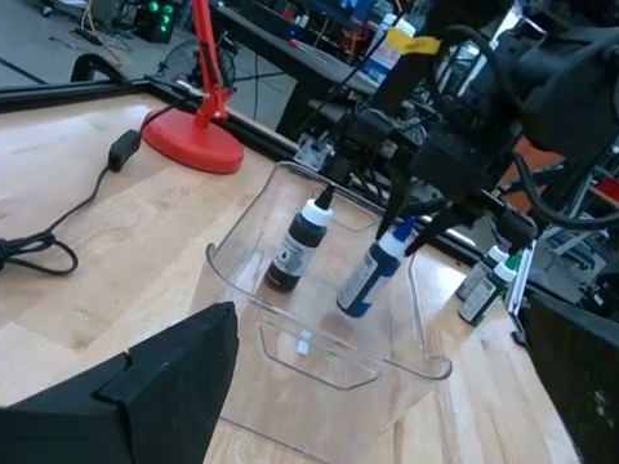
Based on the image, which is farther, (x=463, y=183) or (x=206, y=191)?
(x=206, y=191)

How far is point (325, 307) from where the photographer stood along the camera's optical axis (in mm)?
443

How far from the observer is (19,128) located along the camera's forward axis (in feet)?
1.52

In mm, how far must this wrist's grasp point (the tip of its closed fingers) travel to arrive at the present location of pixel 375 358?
144

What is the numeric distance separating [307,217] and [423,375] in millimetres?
199

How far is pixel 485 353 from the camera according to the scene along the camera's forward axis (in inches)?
20.48

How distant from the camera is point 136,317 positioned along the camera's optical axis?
32.1cm

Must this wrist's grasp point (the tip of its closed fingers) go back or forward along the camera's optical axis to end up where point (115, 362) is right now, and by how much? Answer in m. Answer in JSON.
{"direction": "back", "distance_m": 0.035}

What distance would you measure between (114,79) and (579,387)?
29.28 inches

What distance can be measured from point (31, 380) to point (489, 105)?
13.93 inches

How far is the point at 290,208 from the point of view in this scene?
0.48 meters

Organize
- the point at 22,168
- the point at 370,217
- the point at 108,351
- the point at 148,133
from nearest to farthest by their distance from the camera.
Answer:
the point at 108,351 < the point at 22,168 < the point at 370,217 < the point at 148,133

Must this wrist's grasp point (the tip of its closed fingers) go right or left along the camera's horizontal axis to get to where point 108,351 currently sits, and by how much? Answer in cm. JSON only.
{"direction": "left", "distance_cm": 15.1}

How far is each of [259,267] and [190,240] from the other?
0.251 ft

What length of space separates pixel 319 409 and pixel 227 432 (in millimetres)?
62

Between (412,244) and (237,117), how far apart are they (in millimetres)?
521

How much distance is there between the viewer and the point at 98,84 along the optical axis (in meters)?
0.64

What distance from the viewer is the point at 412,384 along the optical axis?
0.24m

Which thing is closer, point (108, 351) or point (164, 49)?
point (108, 351)

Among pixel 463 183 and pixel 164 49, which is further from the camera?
pixel 164 49

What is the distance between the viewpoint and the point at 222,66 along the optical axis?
2.088 feet

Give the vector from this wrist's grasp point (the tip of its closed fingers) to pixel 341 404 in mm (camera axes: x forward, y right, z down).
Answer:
(154, 2, 89)

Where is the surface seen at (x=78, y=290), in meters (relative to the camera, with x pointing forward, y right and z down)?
(0.317, -0.169, 0.043)

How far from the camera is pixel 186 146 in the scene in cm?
56.9

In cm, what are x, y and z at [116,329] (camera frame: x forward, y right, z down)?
(30.4, -13.6, 6.9)

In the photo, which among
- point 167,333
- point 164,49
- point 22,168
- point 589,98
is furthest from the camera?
point 164,49

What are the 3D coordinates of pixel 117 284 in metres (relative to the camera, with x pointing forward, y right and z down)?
(0.341, -0.151, 0.042)
